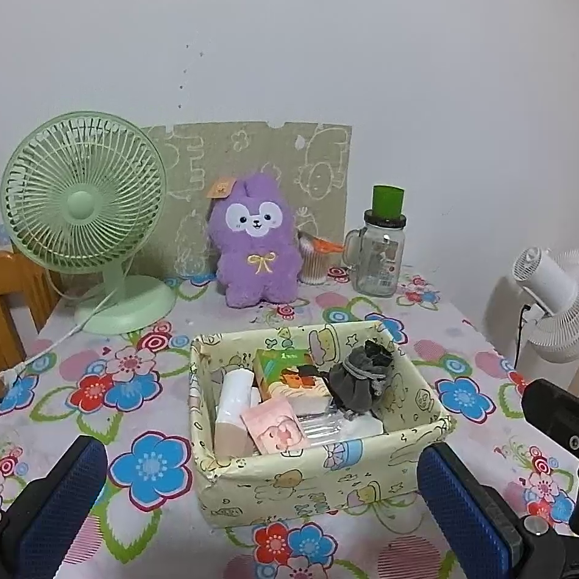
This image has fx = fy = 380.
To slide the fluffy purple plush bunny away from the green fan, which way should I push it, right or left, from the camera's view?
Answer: Right
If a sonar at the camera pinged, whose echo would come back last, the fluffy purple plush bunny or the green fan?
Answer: The fluffy purple plush bunny
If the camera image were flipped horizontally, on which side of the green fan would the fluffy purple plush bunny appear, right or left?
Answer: Left
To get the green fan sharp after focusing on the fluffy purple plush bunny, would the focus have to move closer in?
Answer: Yes
